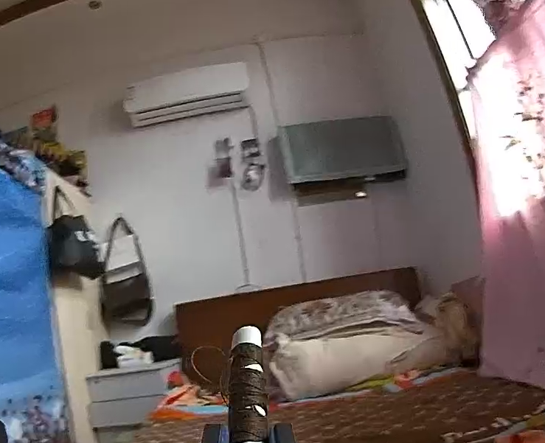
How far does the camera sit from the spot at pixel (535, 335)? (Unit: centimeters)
approx. 134.4 centimeters
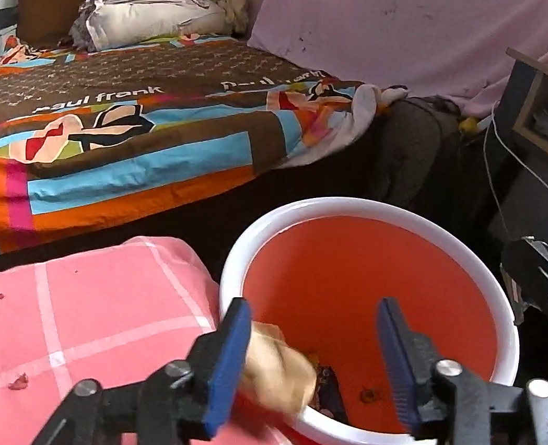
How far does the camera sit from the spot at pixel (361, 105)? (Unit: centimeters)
approx. 69.1 centimeters
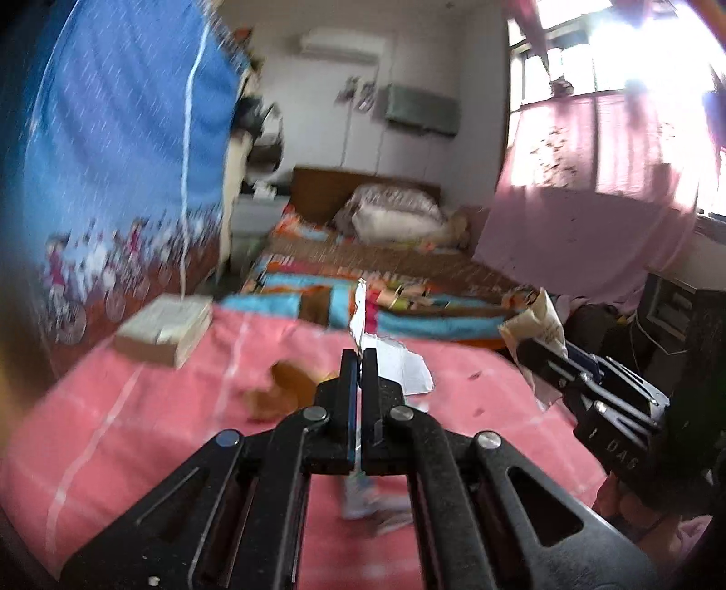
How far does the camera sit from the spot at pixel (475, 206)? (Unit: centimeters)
approx. 209.5 centimeters
